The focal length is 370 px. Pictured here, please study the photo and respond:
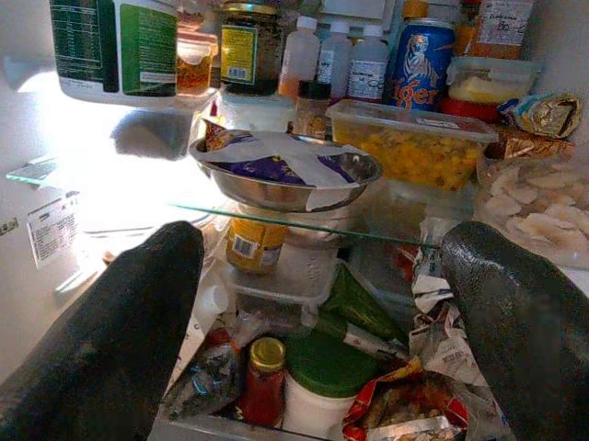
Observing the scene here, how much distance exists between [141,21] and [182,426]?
0.382 m

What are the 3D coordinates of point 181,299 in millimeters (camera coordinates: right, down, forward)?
(-25, 18, 84)

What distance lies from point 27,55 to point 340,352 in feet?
1.253

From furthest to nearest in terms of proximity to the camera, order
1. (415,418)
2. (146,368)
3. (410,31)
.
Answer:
(410,31) > (415,418) > (146,368)

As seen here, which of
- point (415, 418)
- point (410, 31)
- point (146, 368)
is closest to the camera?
point (146, 368)

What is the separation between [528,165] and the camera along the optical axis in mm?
306

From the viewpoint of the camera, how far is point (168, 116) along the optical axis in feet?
1.037

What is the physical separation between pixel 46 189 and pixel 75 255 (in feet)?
0.253

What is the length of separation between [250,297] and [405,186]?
0.203 metres

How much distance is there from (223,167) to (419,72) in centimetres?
30.1

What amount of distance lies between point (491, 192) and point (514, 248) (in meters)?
0.240

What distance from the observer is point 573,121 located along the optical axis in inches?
13.66

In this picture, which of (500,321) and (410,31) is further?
(410,31)

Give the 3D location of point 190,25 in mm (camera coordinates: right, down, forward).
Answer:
(-107, -197, 383)

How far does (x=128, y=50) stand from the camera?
0.852 feet

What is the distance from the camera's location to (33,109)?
301mm

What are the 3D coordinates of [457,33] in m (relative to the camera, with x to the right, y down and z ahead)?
(0.195, -0.218, 0.443)

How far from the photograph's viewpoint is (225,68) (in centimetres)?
39.9

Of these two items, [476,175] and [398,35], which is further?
[398,35]

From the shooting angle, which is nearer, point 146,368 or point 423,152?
point 146,368

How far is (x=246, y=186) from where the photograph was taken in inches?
10.43

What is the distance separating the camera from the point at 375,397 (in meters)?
0.369

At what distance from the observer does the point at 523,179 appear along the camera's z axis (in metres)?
0.289
